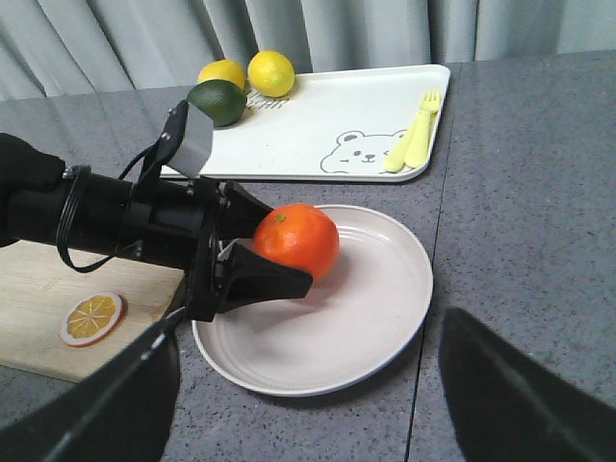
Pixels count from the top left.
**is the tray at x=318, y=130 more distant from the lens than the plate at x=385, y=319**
Yes

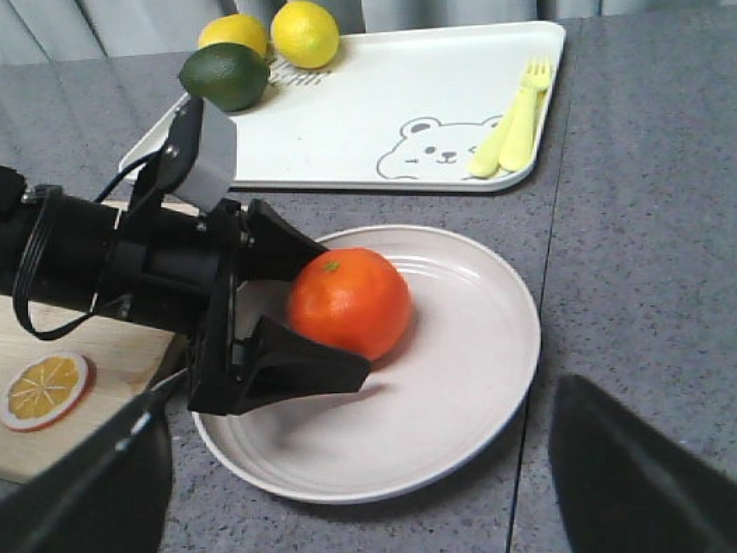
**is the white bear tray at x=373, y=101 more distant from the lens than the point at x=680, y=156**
Yes

